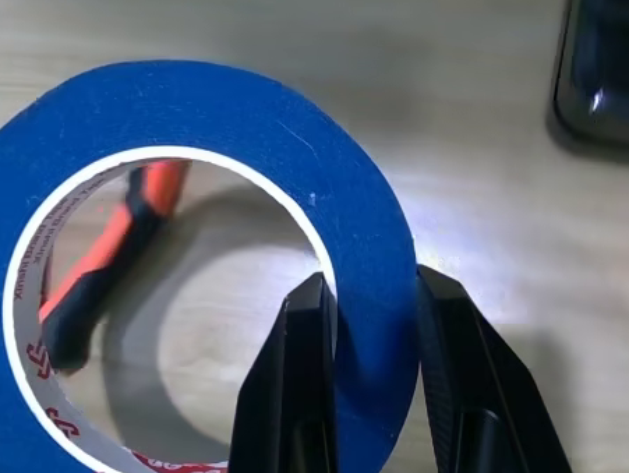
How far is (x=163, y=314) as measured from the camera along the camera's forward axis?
0.671 ft

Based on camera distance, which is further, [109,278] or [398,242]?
[109,278]

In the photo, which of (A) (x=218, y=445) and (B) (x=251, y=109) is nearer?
(B) (x=251, y=109)

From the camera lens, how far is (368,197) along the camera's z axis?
0.127m

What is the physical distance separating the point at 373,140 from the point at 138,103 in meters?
0.105

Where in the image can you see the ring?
(371, 306)

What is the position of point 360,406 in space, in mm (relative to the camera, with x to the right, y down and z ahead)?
(11, 40, 127)

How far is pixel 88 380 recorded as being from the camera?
203 millimetres

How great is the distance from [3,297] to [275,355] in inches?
2.73

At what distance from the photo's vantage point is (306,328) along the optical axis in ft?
0.353

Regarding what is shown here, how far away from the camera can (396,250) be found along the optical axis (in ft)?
0.422

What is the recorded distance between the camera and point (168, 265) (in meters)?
0.209

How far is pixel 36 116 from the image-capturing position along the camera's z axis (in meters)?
0.128

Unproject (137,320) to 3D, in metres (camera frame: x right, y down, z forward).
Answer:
(-0.066, 0.031, 0.205)

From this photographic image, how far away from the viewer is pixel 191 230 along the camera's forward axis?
0.210 meters

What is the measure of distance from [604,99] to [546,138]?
0.093 ft

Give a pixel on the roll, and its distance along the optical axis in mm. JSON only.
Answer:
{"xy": [113, 264], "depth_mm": 208}
